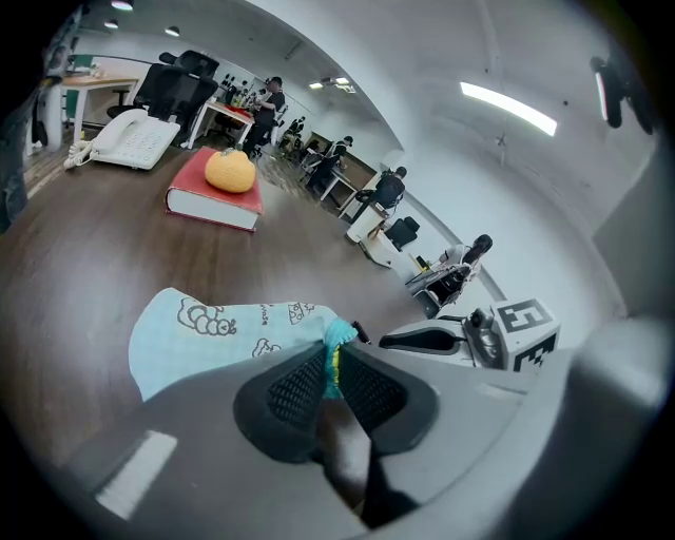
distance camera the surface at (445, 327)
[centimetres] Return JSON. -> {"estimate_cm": 17.2}
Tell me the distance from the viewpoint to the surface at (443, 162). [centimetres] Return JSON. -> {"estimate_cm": 239.8}
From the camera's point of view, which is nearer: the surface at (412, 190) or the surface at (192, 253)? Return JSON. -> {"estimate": "surface at (192, 253)"}
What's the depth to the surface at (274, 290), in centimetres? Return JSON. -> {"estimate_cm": 25.3}
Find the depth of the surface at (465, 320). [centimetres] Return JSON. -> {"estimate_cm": 16.4}
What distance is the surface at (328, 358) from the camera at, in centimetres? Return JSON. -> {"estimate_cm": 10.3}
